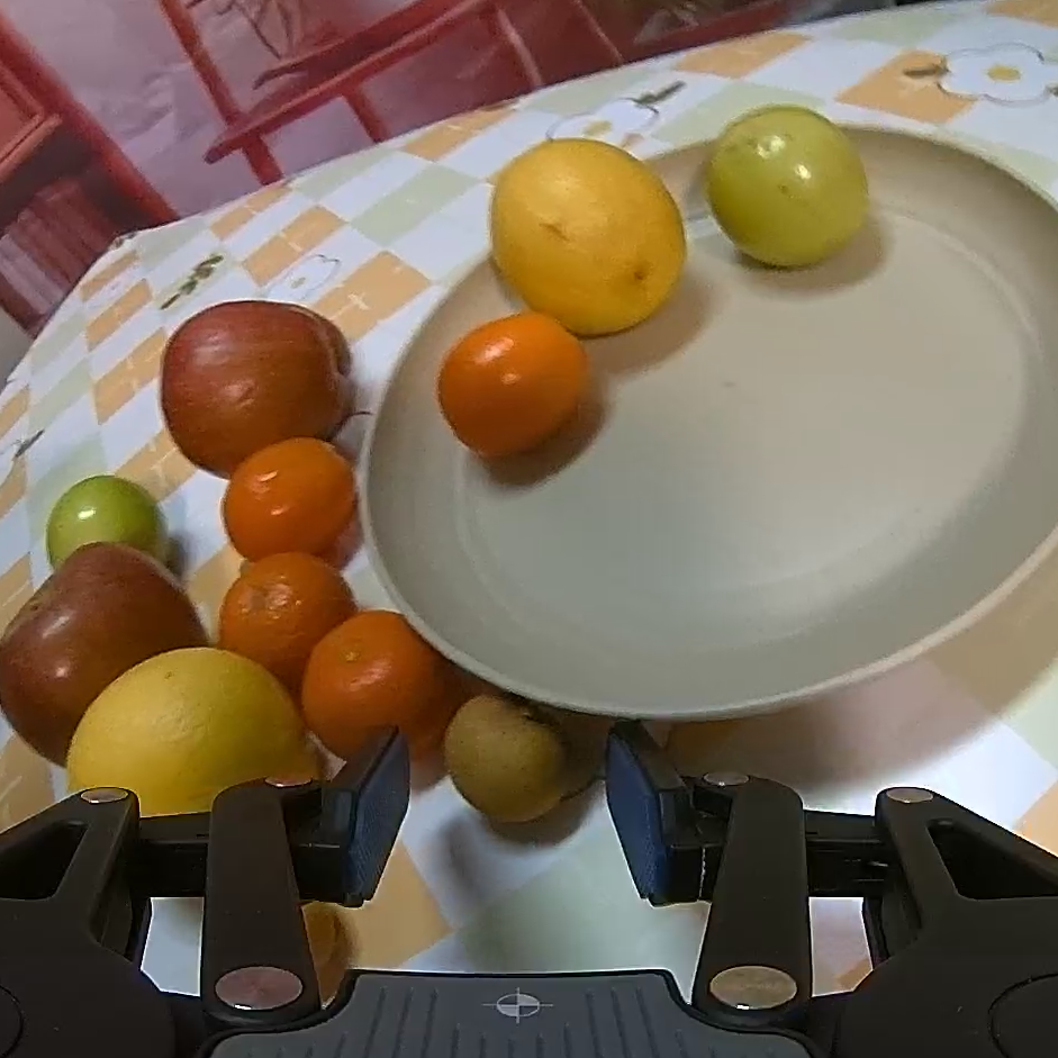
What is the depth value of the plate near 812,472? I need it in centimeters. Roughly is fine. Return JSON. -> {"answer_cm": 19}
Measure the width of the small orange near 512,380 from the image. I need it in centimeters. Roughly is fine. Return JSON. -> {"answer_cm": 4}
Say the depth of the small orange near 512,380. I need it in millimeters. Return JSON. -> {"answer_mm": 212}
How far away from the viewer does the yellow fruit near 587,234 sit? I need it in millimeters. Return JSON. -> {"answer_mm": 209}
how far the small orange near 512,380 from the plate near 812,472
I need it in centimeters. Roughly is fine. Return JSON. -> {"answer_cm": 8}
